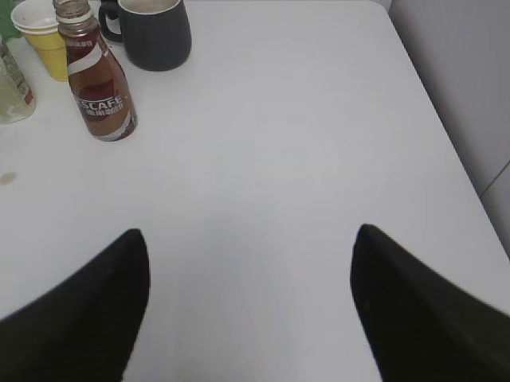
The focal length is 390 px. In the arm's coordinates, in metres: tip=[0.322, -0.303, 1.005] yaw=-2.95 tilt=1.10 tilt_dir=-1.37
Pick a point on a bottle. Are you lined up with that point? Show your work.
Bottle: at (98, 83)
Going straight down, the gripper lands: below the picture
Error right in the picture ≈ -0.146 m
Error up in the picture ≈ 0.255 m
Picture right, in the arm's axes = (cos(yaw), sin(yaw)) = (cos(-2.95), sin(-2.95)) = (-0.982, -0.190)
Picture up, in the arm's axes = (-sin(yaw), cos(yaw)) = (0.190, -0.982)
Move = error right × picture right + error up × picture up = -0.146 × (-0.982, -0.190) + 0.255 × (0.190, -0.982) = (0.192, -0.223) m
Target = tip + move = (0.322, -0.303) + (0.192, -0.223) = (0.514, -0.526) m
Distance to move = √(0.192² + (-0.223)²) = 0.294 m
Lined up (within 0.02 m)? 0.294 ≥ 0.02, so no
